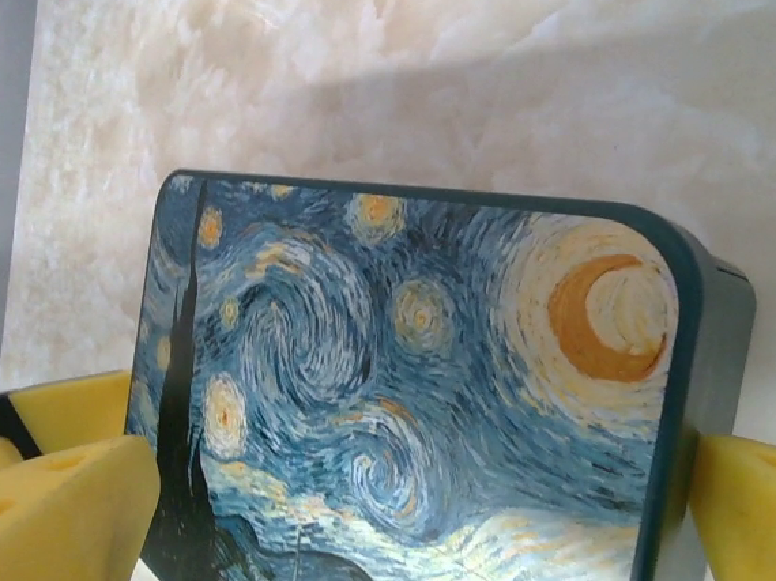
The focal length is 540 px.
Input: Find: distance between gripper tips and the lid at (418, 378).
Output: 1.8 cm
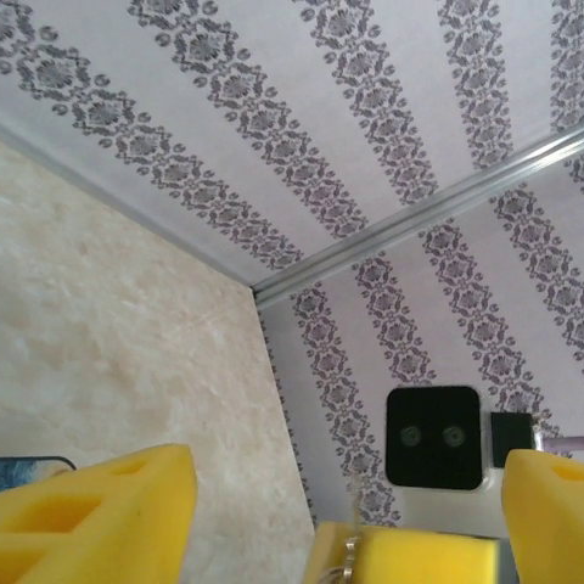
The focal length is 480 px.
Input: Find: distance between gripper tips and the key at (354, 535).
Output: 2.4 cm
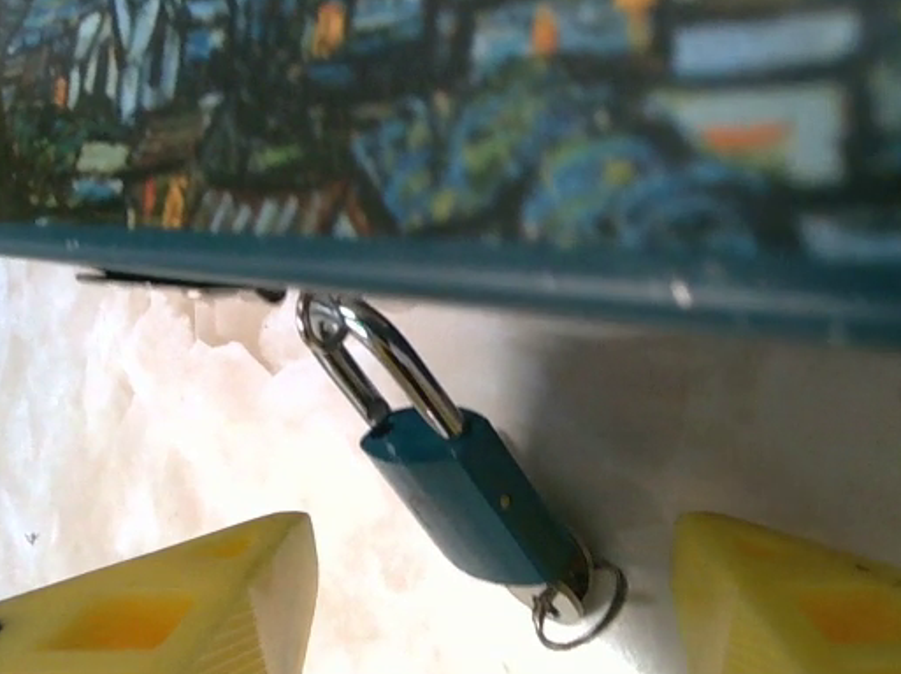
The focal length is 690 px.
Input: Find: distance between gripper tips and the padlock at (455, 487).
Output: 1.3 cm
